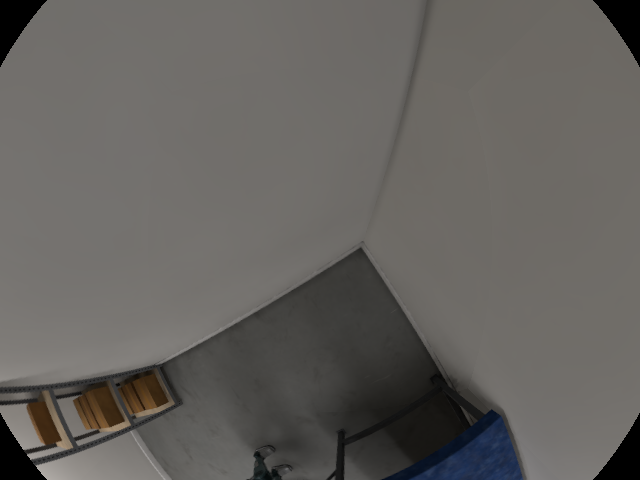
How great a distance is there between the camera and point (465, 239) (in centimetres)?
44.8

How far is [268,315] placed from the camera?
1522 mm

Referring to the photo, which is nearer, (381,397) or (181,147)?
(181,147)

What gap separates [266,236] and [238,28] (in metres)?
0.498

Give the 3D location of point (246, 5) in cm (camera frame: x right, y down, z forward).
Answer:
(-6.7, -21.5, 10.9)

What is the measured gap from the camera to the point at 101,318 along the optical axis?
36.5 centimetres

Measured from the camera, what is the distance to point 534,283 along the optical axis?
27.2 centimetres

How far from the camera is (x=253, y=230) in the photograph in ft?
1.679

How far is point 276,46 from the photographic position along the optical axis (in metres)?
0.168

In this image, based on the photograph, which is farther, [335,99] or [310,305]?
[310,305]

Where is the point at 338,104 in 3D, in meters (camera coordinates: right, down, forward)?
(0.029, -0.214, 0.301)

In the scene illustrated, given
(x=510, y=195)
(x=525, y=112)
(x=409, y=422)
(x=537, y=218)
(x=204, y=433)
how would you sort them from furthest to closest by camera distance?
1. (x=204, y=433)
2. (x=409, y=422)
3. (x=510, y=195)
4. (x=537, y=218)
5. (x=525, y=112)

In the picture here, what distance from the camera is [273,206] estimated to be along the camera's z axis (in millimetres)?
471

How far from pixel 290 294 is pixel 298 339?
0.336 m

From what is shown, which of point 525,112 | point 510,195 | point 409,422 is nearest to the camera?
point 525,112

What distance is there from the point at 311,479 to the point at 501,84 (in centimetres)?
250.4

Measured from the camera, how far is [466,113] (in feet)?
0.838

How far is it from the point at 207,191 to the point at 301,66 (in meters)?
0.230

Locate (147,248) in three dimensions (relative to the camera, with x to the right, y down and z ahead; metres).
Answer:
(-0.319, 0.016, 0.318)

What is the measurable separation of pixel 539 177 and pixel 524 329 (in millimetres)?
382

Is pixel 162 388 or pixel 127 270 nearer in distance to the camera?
pixel 127 270

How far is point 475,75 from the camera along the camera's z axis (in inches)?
7.54

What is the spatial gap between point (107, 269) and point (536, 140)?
72.3 cm
